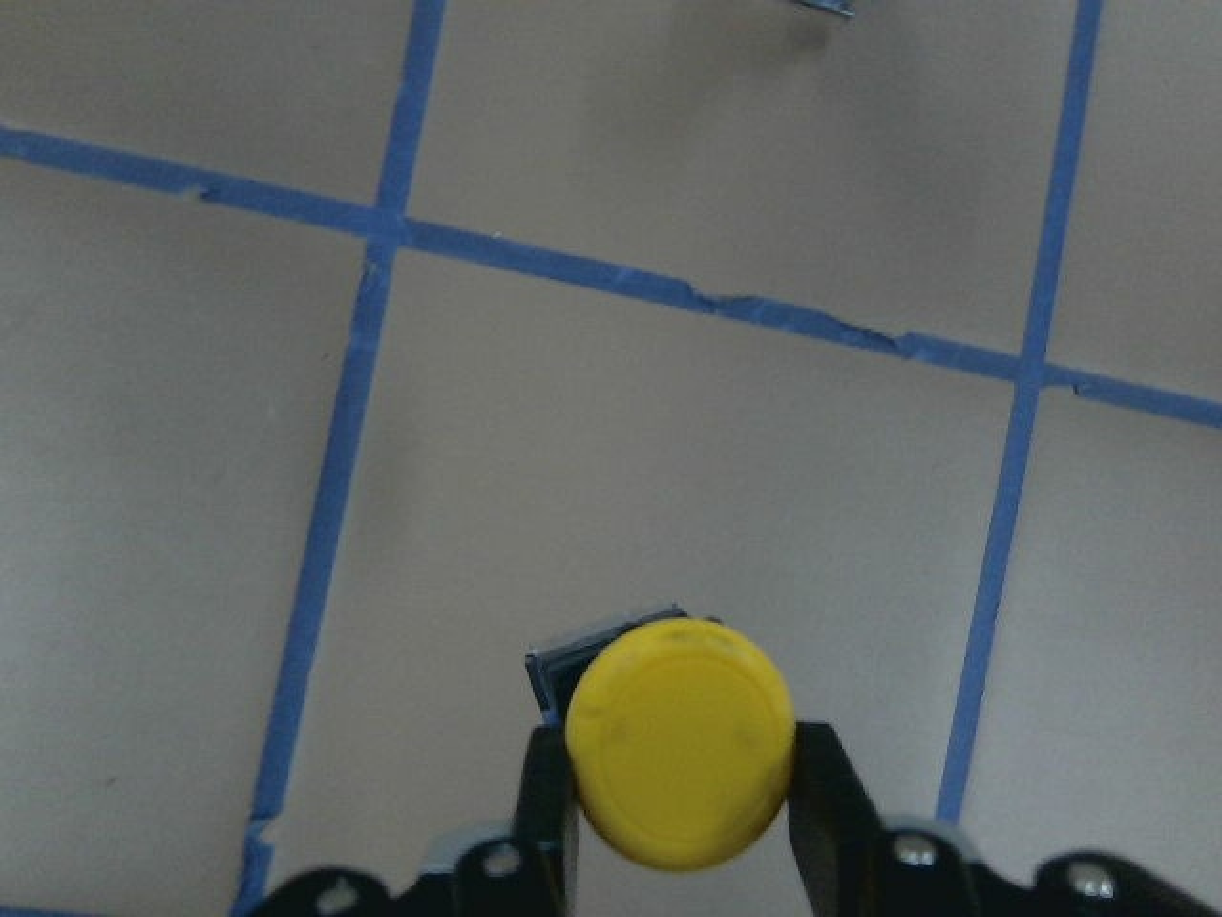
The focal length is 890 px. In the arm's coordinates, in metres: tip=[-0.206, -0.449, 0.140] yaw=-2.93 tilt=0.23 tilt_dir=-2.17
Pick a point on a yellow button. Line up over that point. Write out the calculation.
Yellow button: pixel (680, 742)
Spot straight below the gripper: (680, 778)
Offset right in the image ≈ -0.003 m
Offset up in the image ≈ 0.011 m
Image right, in the arm's axes = (cos(yaw), sin(yaw)) = (cos(-2.93), sin(-2.93)) = (-0.978, -0.210)
Image up, in the arm's axes = (-sin(yaw), cos(yaw)) = (0.210, -0.978)
Move = offset right · image right + offset up · image up = -0.003 · (-0.978, -0.210) + 0.011 · (0.210, -0.978) = (0.005, -0.010) m
New position = tip + move = (-0.206, -0.449) + (0.005, -0.010) = (-0.201, -0.459) m
Length of the move = √(0.005² + (-0.010)²) = 0.011 m
Lined up already (within 0.02 m)? 0.011 < 0.02, so yes
